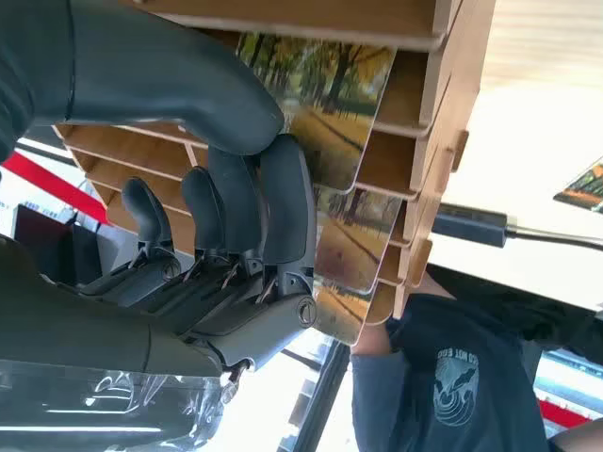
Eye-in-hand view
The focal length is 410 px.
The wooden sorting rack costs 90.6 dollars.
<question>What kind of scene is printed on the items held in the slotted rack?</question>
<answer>Autumn trees in a park</answer>
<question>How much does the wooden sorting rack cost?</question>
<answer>90.6 dollars</answer>
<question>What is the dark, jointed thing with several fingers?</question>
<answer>A robot hand</answer>
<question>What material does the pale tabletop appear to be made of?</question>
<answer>Wood</answer>
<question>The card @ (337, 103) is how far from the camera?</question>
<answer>10.6 cm</answer>
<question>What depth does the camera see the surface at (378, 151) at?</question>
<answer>12.5 cm</answer>
